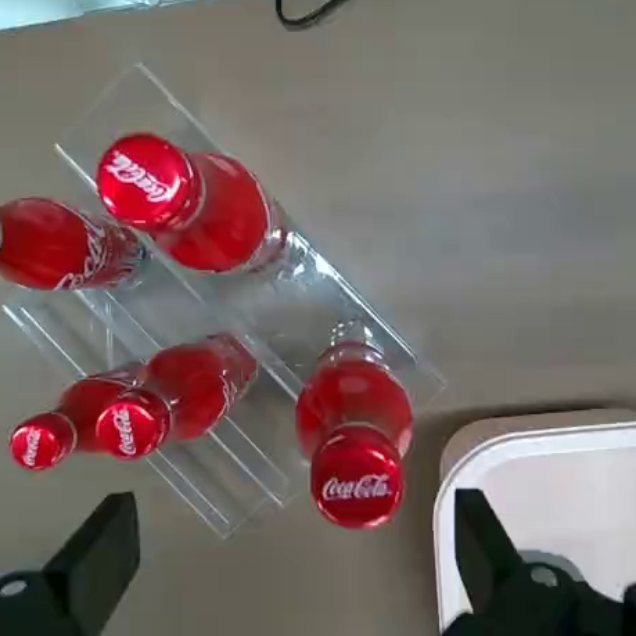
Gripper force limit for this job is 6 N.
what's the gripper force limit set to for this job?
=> The gripper force limit is 6 N.
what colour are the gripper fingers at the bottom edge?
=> Black
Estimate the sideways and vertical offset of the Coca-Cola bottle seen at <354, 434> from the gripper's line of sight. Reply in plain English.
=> The in-plane displacement between the gripper axis and the Coca-Cola bottle seen at <354, 434> amounts to 1.6 cm to the right and 1.4 cm up.
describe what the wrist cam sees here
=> Several red-capped Coca-Cola bottles sit on and around a clear plastic stepped stand on a grey-brown surface, with a white rounded container at lower right and black gripper fingers at the bottom.
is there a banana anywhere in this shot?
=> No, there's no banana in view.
